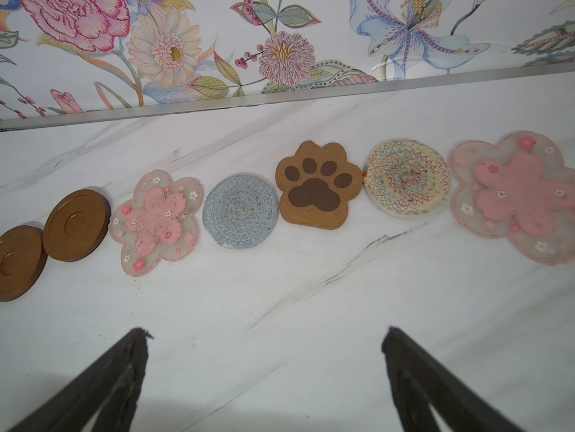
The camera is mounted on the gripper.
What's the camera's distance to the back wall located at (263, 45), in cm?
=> 36.0
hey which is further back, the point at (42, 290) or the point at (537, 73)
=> point at (537, 73)
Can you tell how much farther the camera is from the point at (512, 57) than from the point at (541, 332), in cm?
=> 11.5
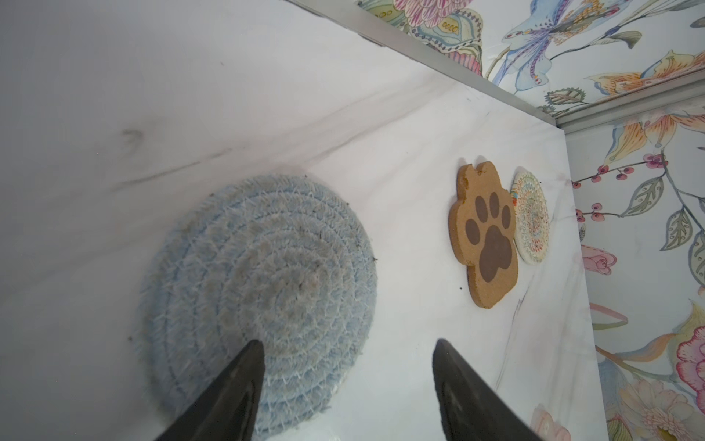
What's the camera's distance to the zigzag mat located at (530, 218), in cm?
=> 29.1
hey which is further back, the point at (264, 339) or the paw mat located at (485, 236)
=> paw mat located at (485, 236)
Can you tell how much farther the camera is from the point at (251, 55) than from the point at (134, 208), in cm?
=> 3.1
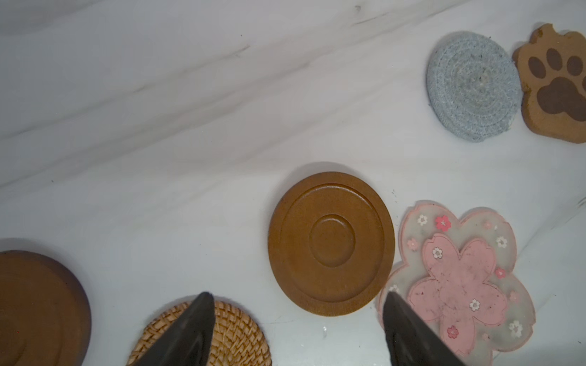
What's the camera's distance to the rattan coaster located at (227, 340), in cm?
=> 19.0
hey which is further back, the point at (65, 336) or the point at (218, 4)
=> point at (218, 4)
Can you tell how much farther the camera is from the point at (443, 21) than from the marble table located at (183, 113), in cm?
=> 3.9
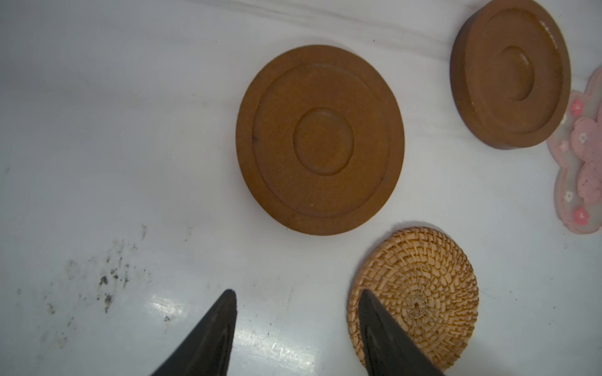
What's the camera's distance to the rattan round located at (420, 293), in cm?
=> 15.4
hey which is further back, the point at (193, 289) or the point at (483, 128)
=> point at (483, 128)
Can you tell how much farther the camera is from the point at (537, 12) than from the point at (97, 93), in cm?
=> 5.0
